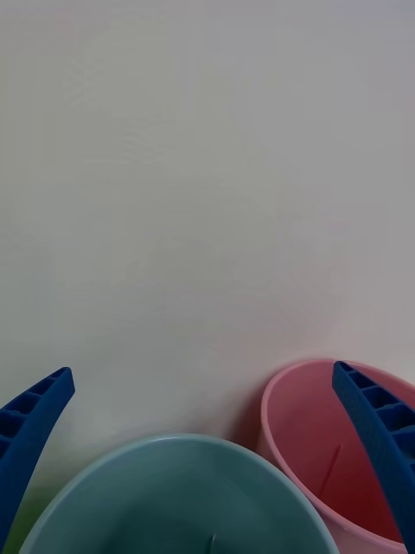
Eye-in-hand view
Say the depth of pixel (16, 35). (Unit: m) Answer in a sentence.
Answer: The distance from the camera to pixel (16, 35) is 0.125 m.
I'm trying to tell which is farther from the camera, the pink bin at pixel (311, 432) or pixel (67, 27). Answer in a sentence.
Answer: Ranking the pink bin at pixel (311, 432) and pixel (67, 27) by depth, the farther comes out as the pink bin at pixel (311, 432).
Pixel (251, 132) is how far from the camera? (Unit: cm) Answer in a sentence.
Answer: Pixel (251, 132) is at a depth of 19.1 cm.
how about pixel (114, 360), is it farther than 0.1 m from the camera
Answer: Yes
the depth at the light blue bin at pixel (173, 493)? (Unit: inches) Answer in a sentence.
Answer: Relative to the camera, the light blue bin at pixel (173, 493) sits at a depth of 9.7 in.
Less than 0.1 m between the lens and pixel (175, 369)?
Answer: No
